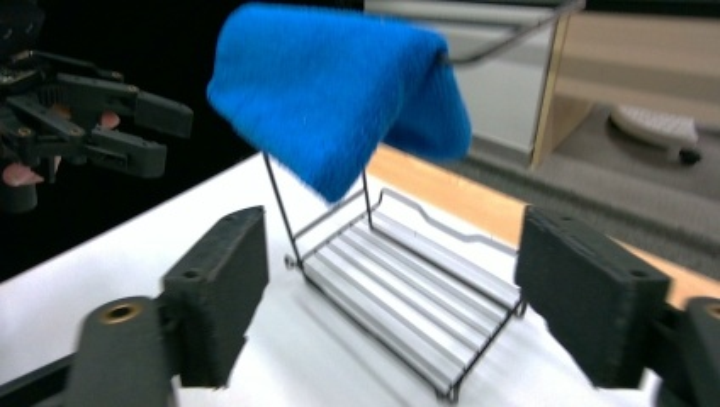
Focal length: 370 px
- Which one is closer up, the towel seen at column 338, row 92 or pixel column 150, row 278?
= towel seen at column 338, row 92
- In this picture, how far from the camera is pixel column 233, row 385, in meters?
= 0.326
- How far back from pixel column 311, row 21 is the rack seen at column 408, row 289 along the optical axis, in meters?
= 0.213
- Pixel column 576, row 48 is how far from the camera, in meters?
= 1.201
- In this picture, how far from the camera is pixel column 634, row 153, in meters?
= 1.495
